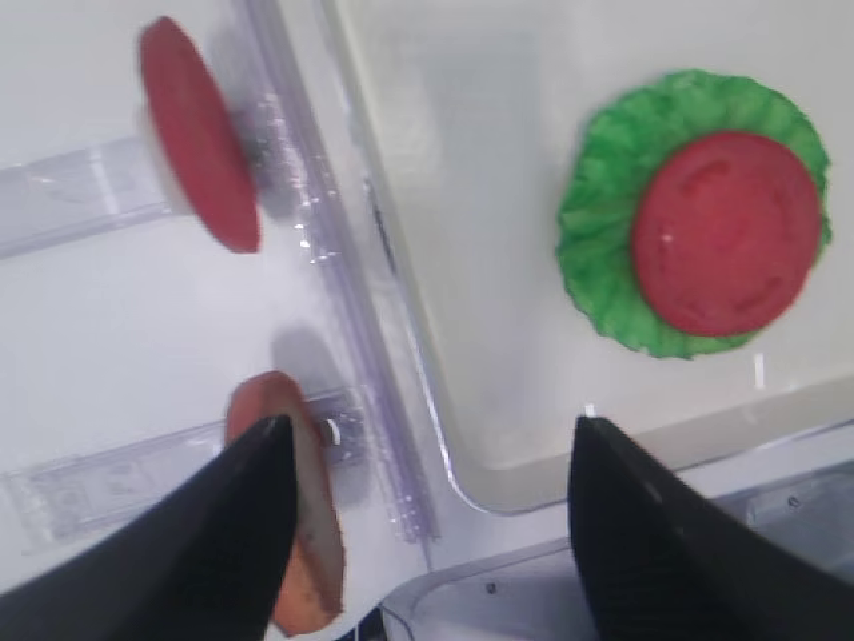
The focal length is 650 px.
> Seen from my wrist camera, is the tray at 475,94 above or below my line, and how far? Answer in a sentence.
The vertical component of the tray at 475,94's offset from the gripper axis, in the wrist image, is 1.8 in up.
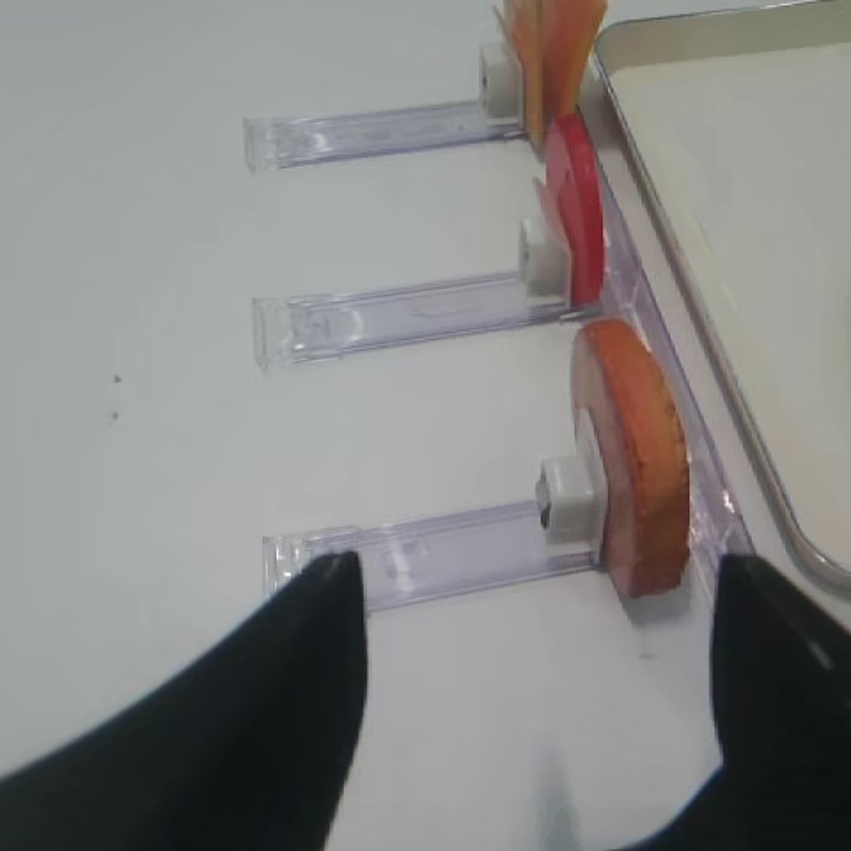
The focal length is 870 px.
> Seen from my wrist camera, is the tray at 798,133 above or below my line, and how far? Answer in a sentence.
The vertical component of the tray at 798,133's offset from the gripper axis, in the wrist image, is 0.9 in up.
